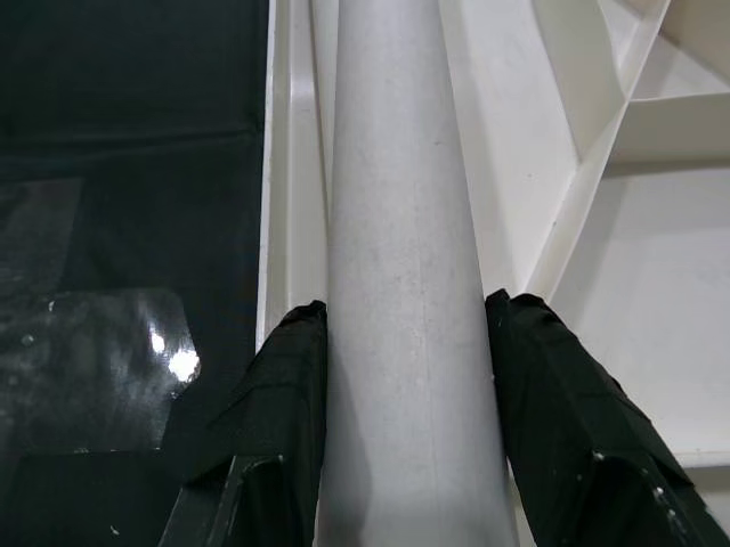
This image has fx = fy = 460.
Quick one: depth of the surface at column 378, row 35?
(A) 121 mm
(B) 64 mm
(A)
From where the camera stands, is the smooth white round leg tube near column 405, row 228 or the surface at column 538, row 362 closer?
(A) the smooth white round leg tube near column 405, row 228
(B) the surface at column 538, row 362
(B)
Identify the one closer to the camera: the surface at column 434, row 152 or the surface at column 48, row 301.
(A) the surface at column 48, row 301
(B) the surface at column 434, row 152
(B)
